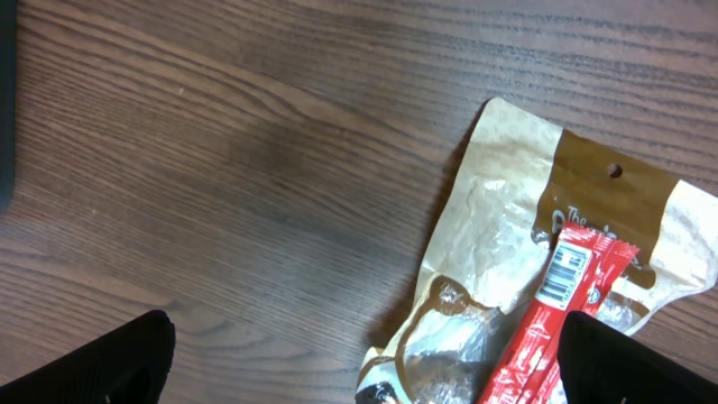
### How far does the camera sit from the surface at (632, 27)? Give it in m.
0.18 m.

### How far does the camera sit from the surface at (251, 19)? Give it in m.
0.19 m.

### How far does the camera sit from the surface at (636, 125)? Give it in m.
0.19 m.

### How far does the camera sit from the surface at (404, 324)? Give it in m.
0.22 m.

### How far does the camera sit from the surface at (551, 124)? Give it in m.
0.19 m.

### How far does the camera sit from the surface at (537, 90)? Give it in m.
0.19 m.

